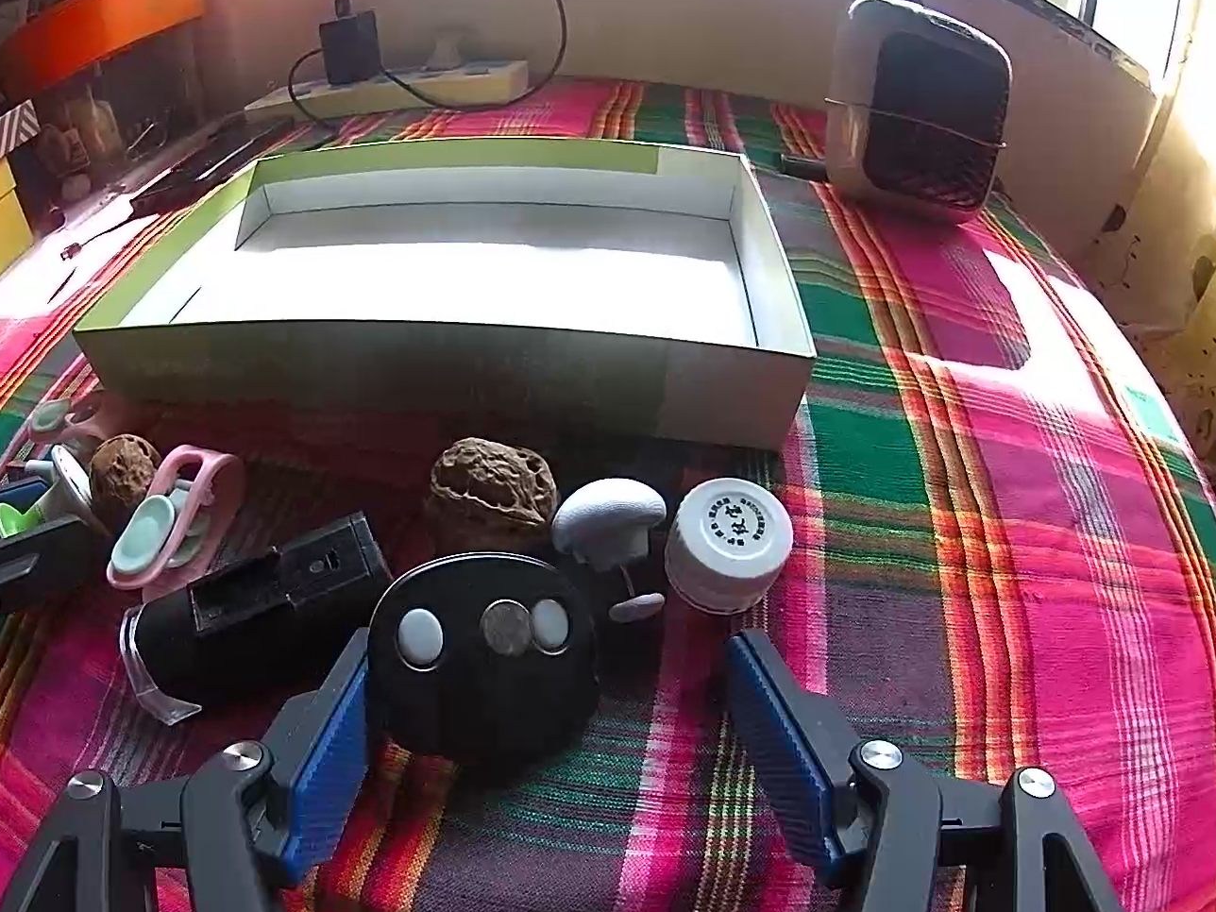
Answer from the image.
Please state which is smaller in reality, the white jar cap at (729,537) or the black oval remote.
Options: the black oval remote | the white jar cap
the white jar cap

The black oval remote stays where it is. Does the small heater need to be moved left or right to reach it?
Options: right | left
left

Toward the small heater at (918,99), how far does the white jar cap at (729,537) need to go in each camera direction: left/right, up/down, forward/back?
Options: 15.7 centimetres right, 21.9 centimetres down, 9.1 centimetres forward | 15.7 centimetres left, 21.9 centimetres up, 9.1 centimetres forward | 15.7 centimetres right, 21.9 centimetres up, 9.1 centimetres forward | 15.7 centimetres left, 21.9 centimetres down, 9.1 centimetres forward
15.7 centimetres right, 21.9 centimetres up, 9.1 centimetres forward

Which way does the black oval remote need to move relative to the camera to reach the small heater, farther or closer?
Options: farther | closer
farther

